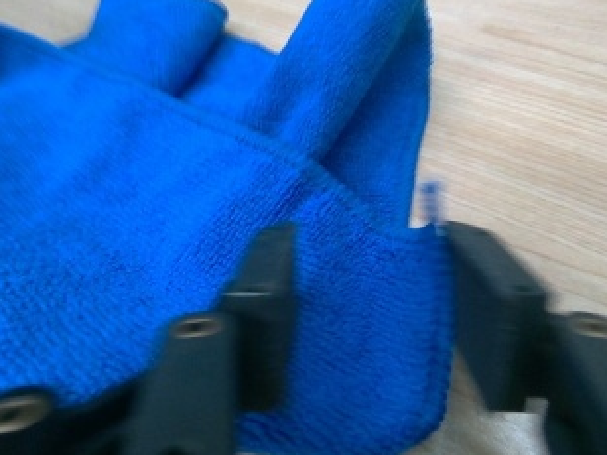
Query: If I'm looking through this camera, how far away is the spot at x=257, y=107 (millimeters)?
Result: 164
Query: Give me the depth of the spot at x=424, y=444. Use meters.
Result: 0.087
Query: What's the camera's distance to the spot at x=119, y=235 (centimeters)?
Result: 13.9
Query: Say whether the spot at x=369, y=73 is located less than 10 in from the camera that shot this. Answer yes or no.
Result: yes
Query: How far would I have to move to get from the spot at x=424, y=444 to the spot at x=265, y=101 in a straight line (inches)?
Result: 5.0
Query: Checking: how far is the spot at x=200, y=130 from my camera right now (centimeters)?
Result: 16.9
